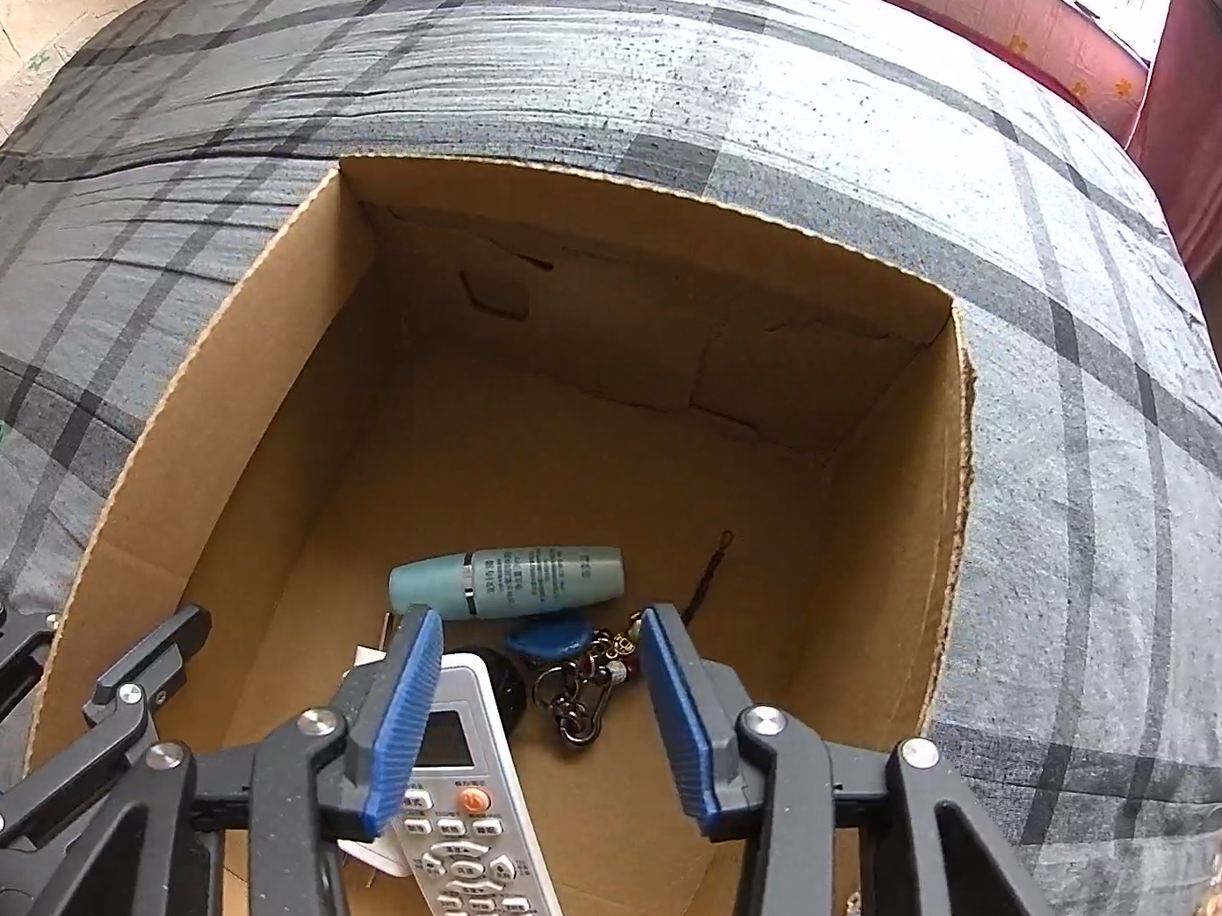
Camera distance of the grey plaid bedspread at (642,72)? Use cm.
33.9 centimeters
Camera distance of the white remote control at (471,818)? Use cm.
13.9 centimeters
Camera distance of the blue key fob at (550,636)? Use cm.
19.0 centimeters
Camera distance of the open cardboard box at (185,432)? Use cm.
13.9 centimeters
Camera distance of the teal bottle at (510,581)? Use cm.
18.8 centimeters
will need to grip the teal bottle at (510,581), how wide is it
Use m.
0.025 meters
